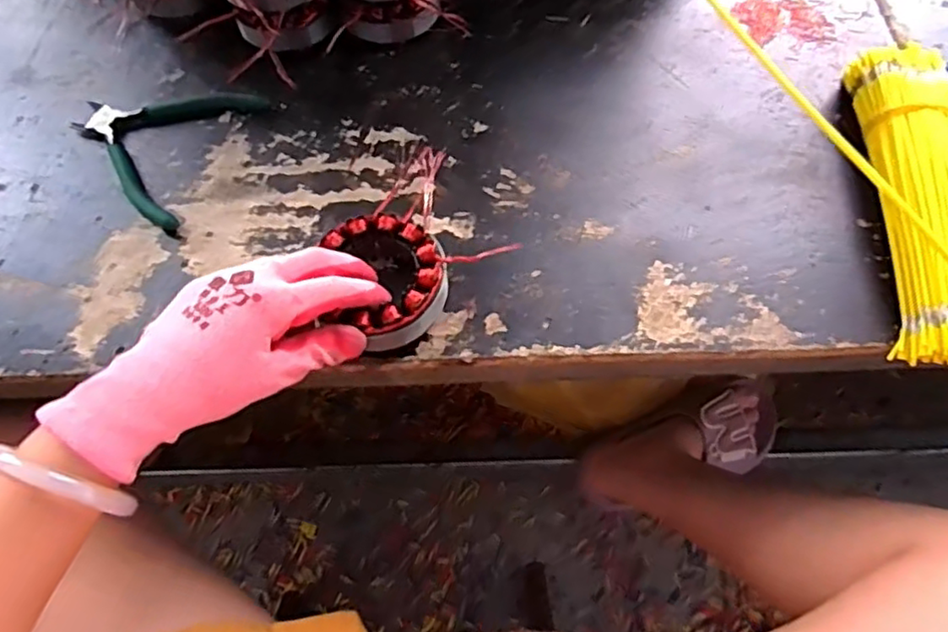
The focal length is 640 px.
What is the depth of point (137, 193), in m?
0.497
